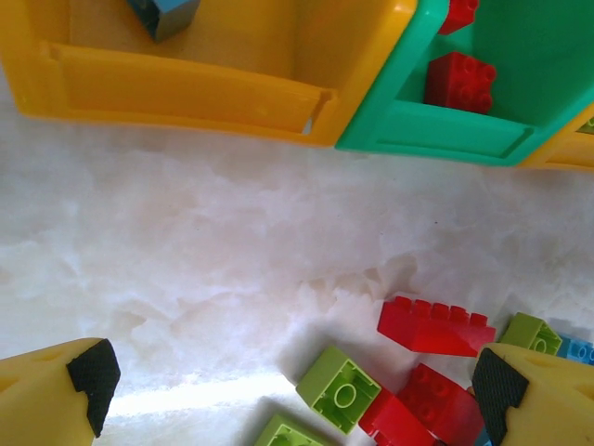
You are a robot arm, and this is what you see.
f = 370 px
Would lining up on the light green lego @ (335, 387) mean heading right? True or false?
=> true
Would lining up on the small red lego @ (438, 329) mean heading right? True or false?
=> true
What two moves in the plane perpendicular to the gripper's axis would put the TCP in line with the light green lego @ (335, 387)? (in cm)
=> right 2.2, down 8.8
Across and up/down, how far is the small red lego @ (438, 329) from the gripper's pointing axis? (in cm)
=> right 8.0, down 6.8
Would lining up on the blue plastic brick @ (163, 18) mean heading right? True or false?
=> false
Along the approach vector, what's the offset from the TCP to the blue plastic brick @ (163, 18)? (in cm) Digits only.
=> 8.5
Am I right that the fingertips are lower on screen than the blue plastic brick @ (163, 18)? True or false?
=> true
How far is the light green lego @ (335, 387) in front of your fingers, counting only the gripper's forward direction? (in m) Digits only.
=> 0.065
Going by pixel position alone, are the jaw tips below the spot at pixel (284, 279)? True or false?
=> true
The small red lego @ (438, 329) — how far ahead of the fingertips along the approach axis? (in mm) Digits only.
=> 87
